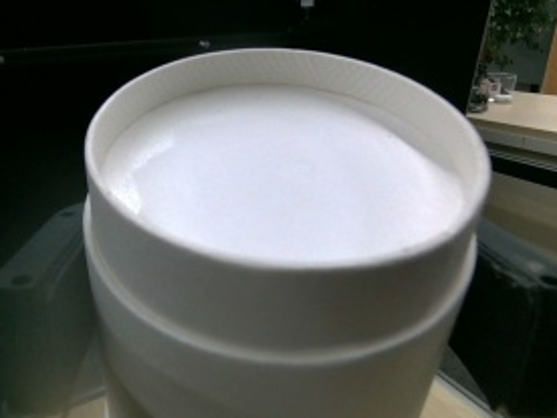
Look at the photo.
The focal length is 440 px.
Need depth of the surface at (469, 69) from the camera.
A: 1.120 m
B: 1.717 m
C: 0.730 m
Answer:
A
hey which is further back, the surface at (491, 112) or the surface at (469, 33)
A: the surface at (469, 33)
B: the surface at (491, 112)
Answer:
B
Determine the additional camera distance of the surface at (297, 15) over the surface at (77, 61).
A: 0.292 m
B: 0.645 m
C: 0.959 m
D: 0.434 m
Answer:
A
